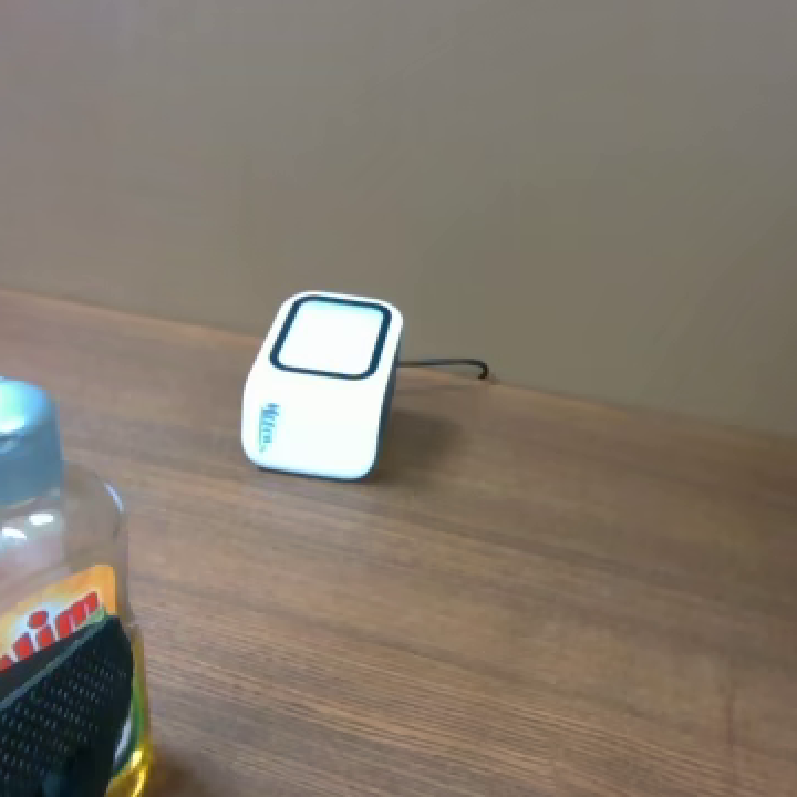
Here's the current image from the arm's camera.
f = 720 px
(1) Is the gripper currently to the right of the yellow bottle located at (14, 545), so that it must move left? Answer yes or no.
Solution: Yes
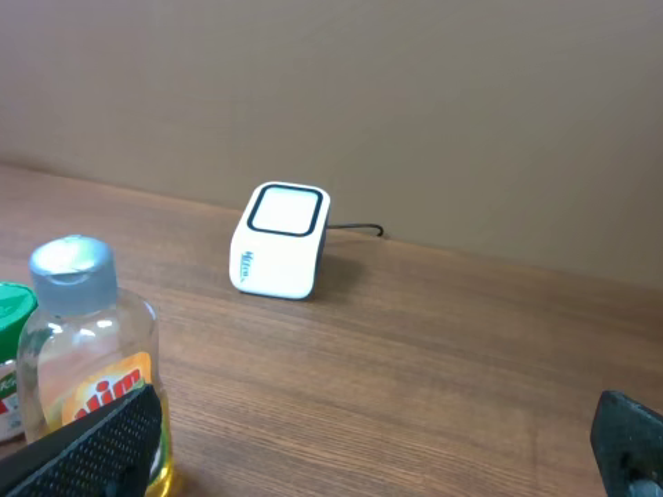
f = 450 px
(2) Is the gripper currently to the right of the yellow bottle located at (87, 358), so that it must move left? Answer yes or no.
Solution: Yes
